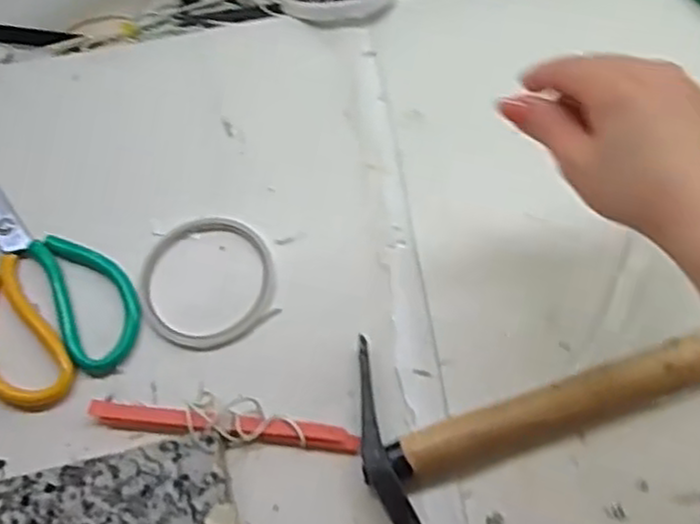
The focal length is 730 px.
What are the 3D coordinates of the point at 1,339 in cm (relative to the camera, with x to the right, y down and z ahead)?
(-22.2, 5.0, 46.5)

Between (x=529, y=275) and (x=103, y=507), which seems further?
(x=529, y=275)

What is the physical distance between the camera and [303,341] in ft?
1.545

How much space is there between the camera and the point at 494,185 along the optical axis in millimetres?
517

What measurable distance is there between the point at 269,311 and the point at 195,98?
173 millimetres

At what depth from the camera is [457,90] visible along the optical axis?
55.0cm

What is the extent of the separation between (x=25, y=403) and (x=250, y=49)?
0.295 meters

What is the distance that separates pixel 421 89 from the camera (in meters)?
0.548

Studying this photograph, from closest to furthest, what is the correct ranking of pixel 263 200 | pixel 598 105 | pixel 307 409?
1. pixel 598 105
2. pixel 307 409
3. pixel 263 200

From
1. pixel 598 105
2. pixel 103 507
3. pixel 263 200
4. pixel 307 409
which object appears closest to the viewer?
pixel 598 105

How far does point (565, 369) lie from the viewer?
1.531 feet

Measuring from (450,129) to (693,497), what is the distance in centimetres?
28.5

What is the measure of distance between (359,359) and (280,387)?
0.052 m

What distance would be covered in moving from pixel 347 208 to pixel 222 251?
0.294ft

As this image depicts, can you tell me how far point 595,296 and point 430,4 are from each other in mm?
259

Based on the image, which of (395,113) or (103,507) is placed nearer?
(103,507)

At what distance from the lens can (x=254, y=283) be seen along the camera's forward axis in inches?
18.95

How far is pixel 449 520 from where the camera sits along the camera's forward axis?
43.0 centimetres

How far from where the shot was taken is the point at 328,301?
478mm

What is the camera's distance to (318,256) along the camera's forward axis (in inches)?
19.23

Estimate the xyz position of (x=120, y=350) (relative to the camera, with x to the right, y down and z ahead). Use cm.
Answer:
(-14.6, 5.6, 46.6)

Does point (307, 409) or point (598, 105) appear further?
point (307, 409)

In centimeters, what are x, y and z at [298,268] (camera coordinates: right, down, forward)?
(-3.4, 0.4, 48.5)
